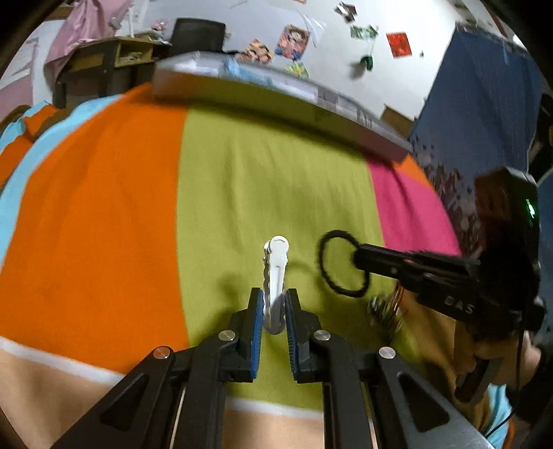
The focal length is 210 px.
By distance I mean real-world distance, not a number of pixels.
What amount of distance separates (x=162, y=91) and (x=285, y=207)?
17.1 cm

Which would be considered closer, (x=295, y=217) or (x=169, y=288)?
(x=169, y=288)

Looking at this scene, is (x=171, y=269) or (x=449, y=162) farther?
(x=449, y=162)

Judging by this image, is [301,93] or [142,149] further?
[301,93]

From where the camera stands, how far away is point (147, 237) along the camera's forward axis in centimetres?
12.4

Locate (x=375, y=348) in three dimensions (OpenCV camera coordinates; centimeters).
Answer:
(9.4, 9.9, 16.2)

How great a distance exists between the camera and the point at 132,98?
0.157 m

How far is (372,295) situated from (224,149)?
19.6 centimetres

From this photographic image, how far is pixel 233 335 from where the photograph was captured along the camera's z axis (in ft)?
0.246

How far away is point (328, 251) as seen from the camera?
0.630 feet

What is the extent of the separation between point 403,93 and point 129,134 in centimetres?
282.3

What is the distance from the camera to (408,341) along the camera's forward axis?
171mm

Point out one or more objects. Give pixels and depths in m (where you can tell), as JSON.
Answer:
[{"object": "black braided hair tie", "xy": [322, 263]}, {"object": "striped cloth", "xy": [104, 225], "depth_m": 0.109}, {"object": "long grey tray", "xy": [277, 100], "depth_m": 0.178}, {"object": "white hair clip", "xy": [275, 269], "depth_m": 0.111}, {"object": "beaded hoop", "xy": [385, 311]}]

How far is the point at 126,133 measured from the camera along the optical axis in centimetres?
13.6

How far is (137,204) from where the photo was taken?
0.417 feet

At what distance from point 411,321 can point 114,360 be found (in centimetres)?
26.2

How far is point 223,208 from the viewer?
158 mm

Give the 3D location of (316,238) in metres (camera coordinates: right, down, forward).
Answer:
(0.039, -0.002, 0.190)
